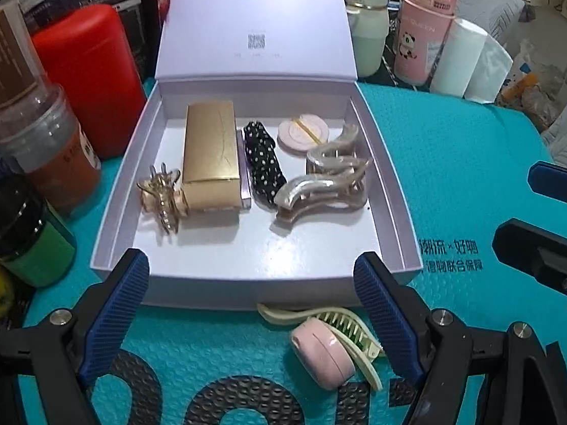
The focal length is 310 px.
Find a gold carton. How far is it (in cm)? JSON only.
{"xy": [211, 179], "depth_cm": 23.0}
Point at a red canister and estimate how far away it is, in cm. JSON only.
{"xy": [85, 51], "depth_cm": 24.1}
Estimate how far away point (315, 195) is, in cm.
25.5
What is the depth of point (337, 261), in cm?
24.3
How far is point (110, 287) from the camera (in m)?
0.086
